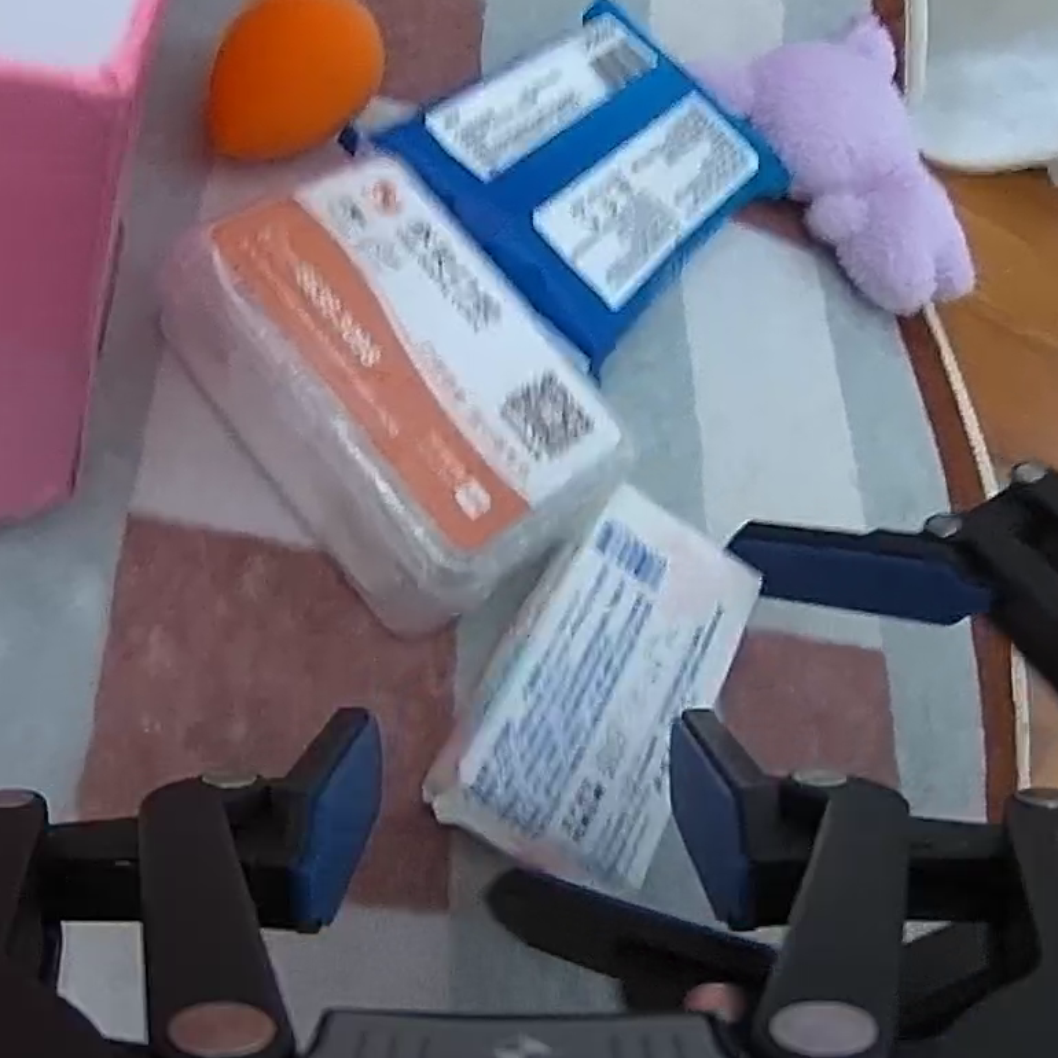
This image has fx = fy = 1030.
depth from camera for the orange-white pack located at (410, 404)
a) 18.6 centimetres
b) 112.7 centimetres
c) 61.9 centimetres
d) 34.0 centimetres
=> a
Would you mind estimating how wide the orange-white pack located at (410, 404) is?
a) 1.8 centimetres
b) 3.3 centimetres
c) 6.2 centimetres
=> c
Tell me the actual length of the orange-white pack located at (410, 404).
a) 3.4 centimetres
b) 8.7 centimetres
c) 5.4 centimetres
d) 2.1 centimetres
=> b
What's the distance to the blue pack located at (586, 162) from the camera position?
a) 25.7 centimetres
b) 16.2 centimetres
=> a
